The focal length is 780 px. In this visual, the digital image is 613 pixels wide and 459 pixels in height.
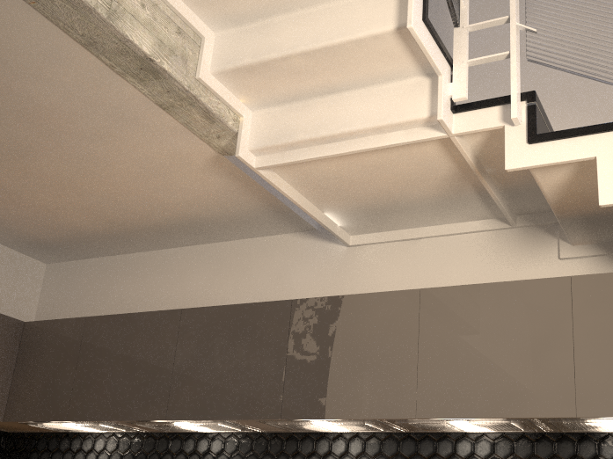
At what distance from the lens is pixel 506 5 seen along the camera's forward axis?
3.91 metres

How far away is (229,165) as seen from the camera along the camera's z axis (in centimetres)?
337

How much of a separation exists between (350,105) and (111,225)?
177cm

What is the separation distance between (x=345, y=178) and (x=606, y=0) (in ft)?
3.97

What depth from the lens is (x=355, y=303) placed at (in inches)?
129

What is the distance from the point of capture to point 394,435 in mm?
3329

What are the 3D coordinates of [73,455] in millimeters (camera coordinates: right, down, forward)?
(-1229, 1192, 4157)

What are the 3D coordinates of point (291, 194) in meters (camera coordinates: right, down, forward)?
(-0.06, -0.15, 3.34)

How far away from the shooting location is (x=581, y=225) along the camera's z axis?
10.00 feet

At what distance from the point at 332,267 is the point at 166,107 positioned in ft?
4.16

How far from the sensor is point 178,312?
3.72m

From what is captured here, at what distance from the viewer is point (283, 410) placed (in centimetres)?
325

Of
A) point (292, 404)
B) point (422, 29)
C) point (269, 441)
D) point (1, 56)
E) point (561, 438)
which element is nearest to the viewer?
point (422, 29)

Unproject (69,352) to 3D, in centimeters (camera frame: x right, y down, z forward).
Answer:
(-119, 62, 397)

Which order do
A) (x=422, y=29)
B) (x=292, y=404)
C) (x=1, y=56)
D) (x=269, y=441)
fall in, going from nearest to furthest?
(x=422, y=29)
(x=1, y=56)
(x=292, y=404)
(x=269, y=441)

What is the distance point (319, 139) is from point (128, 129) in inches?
30.9

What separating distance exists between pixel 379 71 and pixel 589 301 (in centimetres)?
113

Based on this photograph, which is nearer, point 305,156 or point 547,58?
point 547,58

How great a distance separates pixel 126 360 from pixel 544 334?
199cm

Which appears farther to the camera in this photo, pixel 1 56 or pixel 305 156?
pixel 305 156

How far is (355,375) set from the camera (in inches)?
124

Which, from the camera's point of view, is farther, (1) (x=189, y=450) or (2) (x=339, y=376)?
(1) (x=189, y=450)

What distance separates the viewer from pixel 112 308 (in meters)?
4.44
